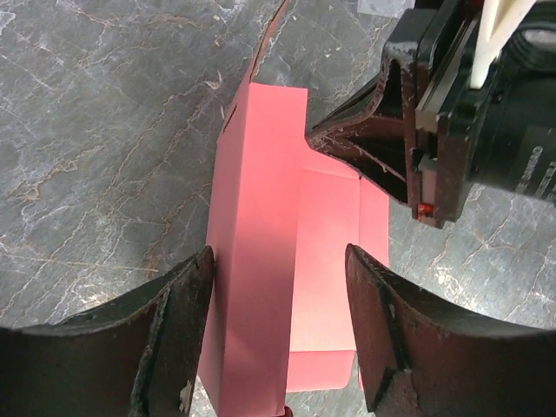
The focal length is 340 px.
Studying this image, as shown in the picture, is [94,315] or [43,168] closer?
[94,315]

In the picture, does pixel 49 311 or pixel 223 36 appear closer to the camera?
pixel 49 311

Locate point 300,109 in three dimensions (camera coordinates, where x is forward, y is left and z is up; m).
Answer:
(0.133, -0.007, 0.039)

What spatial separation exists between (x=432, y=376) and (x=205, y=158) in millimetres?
175

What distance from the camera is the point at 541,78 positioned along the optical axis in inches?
4.36

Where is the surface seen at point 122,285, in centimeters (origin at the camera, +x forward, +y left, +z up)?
(19.0, 9.1, -4.3)

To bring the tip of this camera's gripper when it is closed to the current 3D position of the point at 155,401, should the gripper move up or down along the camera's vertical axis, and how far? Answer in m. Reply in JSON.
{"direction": "down", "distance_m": 0.026}

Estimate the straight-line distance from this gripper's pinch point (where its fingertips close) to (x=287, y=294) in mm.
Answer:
29

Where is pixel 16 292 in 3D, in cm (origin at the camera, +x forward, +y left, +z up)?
(17.3, 13.7, -4.3)

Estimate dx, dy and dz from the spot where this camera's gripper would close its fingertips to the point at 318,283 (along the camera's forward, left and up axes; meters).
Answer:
(0.070, -0.025, -0.028)

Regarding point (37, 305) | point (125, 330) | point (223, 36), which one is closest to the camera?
point (125, 330)

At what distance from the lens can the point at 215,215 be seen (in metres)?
0.18

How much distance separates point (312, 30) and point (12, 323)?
248mm

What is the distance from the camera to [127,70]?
0.628 ft

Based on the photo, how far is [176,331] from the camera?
3.71 inches

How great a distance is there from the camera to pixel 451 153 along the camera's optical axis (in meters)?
0.12

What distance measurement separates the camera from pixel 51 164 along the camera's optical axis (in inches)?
7.02

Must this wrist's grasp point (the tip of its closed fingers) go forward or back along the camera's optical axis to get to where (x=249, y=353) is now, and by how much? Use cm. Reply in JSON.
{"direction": "back", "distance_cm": 3.2}

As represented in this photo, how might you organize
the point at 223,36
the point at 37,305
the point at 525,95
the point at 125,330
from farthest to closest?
the point at 223,36 → the point at 37,305 → the point at 525,95 → the point at 125,330

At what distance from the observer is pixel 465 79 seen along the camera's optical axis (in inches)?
4.02

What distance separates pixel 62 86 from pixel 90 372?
0.582ft

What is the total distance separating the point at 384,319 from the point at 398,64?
8.2cm

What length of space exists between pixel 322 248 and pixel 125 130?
0.14 metres

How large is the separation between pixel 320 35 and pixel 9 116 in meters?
0.19

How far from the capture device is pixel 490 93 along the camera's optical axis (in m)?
0.11

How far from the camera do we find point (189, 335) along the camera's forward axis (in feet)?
0.35

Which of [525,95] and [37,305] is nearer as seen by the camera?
[525,95]
